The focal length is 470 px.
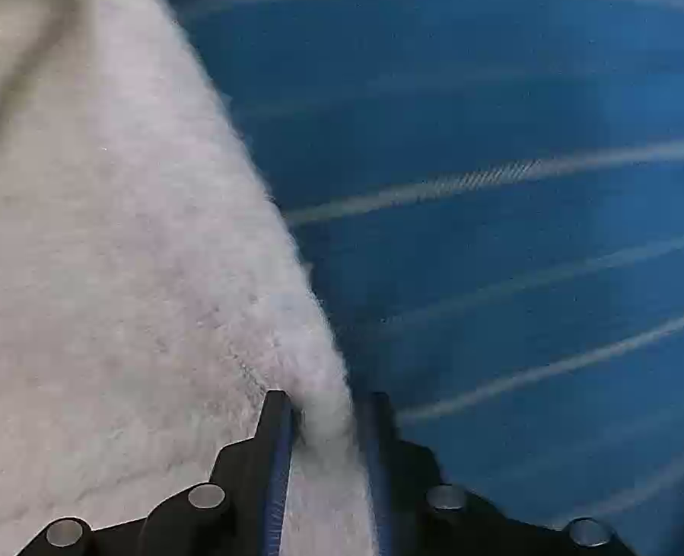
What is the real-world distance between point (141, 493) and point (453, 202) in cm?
11.1

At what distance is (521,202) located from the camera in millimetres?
116

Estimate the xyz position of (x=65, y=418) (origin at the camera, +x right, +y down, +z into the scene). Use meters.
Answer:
(-0.074, 0.037, 0.105)

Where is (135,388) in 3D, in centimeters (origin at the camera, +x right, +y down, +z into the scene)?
(-5.2, 2.8, 10.7)

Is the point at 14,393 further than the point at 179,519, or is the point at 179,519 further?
the point at 14,393

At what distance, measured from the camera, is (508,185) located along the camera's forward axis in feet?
0.38

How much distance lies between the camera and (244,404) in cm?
11.0

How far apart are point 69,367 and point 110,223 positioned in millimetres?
40

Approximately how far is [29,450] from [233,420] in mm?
63

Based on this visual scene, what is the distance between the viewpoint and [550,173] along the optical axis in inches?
4.54

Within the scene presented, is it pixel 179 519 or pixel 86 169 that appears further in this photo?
pixel 86 169

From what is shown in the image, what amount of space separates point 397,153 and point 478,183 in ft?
0.07

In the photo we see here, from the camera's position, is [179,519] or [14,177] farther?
[14,177]

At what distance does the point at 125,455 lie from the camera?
10.7 centimetres

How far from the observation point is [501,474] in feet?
0.42

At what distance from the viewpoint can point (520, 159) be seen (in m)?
0.11

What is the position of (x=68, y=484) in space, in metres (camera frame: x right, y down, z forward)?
(-0.075, 0.057, 0.104)

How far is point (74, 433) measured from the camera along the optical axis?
105mm

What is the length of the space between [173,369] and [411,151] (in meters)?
0.08

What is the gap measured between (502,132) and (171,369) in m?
0.10

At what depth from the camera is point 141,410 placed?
108 mm
